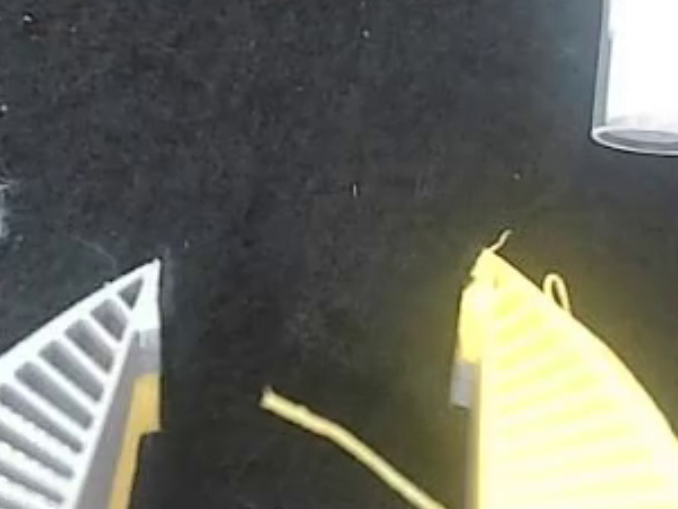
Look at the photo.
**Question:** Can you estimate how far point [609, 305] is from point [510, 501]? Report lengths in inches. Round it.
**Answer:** About 3 inches

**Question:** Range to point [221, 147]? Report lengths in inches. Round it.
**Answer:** About 6 inches

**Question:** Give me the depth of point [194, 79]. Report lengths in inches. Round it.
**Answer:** About 6 inches

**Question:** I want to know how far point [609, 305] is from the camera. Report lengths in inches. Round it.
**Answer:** About 6 inches

